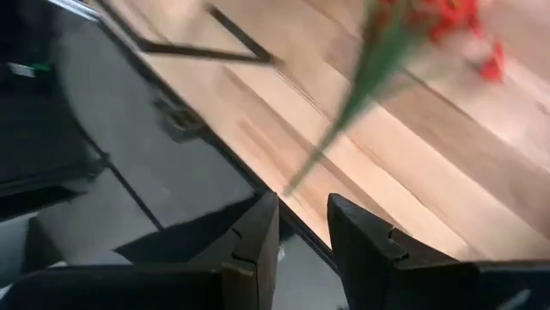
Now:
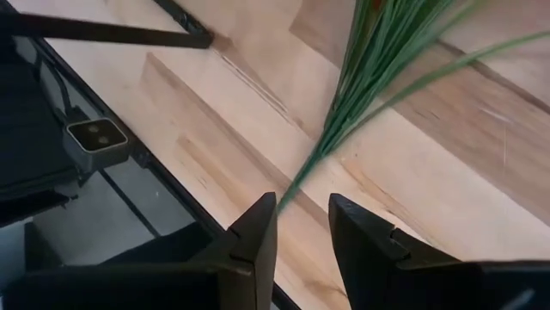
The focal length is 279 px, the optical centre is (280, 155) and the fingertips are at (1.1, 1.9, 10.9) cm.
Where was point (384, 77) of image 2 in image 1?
[375, 88]
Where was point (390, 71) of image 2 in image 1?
[378, 85]
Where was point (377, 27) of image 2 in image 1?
[368, 58]
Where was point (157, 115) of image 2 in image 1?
[224, 107]
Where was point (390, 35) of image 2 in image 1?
[378, 65]
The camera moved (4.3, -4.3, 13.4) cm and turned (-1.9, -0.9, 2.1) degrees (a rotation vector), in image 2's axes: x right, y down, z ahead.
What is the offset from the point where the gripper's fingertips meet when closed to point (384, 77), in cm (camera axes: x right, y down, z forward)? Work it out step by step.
Match in image 1: (375, 88)
Lens distortion: small
Without the rotation = (375, 88) rotated by (1.9, 0.9, -2.1) degrees = (378, 74)
Parallax in x = 378 − 384 = -6 px, too small to triangulate
Depth by eye ≈ 15.0 cm
Right of the camera = (x − centre x) × depth / focal length = (384 − 280) × 15.0 / 279 = 5.6 cm
Down from the camera = (y − centre y) × depth / focal length = (77 − 155) × 15.0 / 279 = -4.2 cm
From the fingertips = (right, down, depth) − fingertips = (5.6, -4.2, 15.0) − (1.1, 1.9, 10.9) = (4.5, -6.1, 4.1) cm
Between the fingers? no
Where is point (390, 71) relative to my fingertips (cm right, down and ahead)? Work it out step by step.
Match in image 1: (378, 85)
Lens distortion: small
Without the rotation = (378, 85) rotated by (1.9, 0.9, -2.1) degrees = (381, 71)
Parallax in x = 381 − 390 = -9 px, too small to triangulate
Depth by eye ≈ 14.8 cm
Right of the camera = (x − centre x) × depth / focal length = (390 − 280) × 14.8 / 279 = 5.8 cm
Down from the camera = (y − centre y) × depth / focal length = (71 − 155) × 14.8 / 279 = -4.5 cm
From the fingertips = (right, down, depth) − fingertips = (5.8, -4.5, 14.8) − (1.1, 1.9, 10.9) = (4.7, -6.4, 3.9) cm
Between the fingers? no
